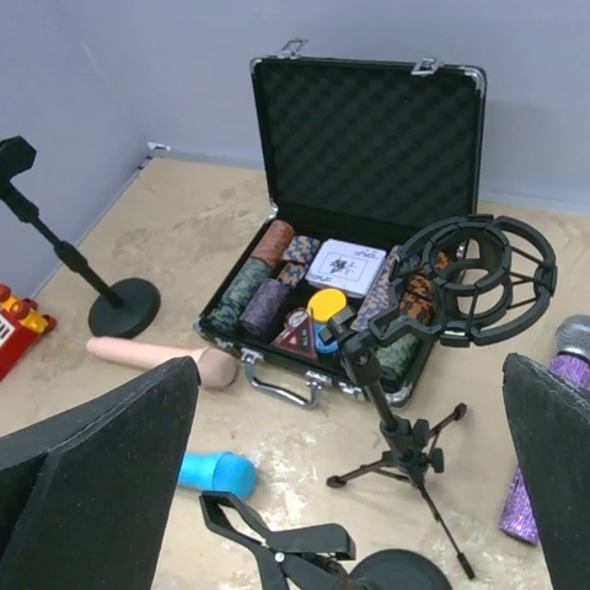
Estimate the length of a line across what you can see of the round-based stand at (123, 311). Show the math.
Actual size ~ 10.2 cm
Edges: (99, 336), (151, 284)
Size in pixels = sqrt((151 - 99)**2 + (336 - 284)**2) = 74 px
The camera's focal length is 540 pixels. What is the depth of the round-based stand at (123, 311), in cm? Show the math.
Distance from the camera = focal length * actual size / size in pixels = 540 * 10.2 / 74 = 74.4 cm
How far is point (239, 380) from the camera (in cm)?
66.7
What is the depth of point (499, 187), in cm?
74.6
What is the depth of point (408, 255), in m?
0.340
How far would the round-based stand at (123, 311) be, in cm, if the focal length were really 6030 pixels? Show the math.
Distance from the camera = focal length * actual size / size in pixels = 6030 * 10.2 / 74 = 831.2 cm
